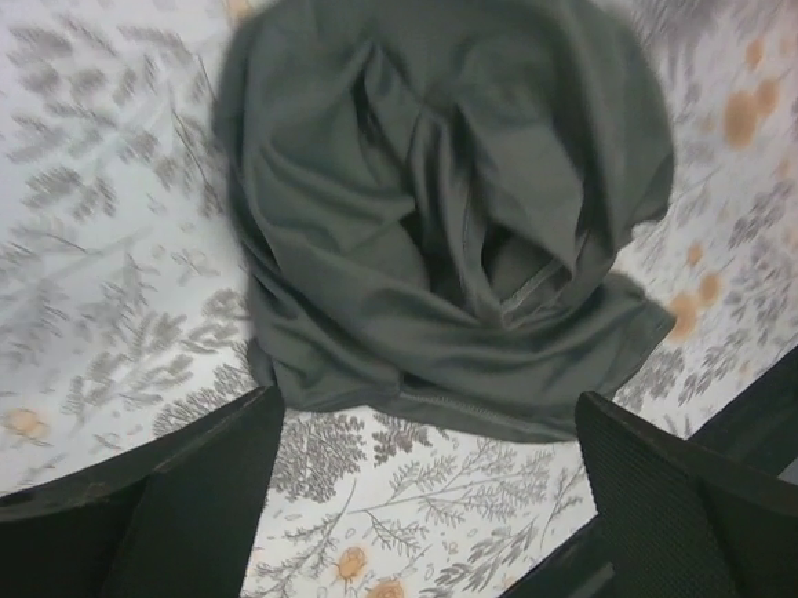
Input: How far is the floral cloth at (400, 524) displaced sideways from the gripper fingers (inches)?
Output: 0.7 inches left
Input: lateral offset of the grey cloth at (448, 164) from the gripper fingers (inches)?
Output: 0.4 inches right
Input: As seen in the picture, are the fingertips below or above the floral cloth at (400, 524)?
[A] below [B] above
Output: [B]
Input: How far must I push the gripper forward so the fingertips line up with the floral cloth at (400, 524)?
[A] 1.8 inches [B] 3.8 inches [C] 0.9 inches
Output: [A]
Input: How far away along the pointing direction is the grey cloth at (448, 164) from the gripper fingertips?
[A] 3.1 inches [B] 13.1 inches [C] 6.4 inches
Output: [C]
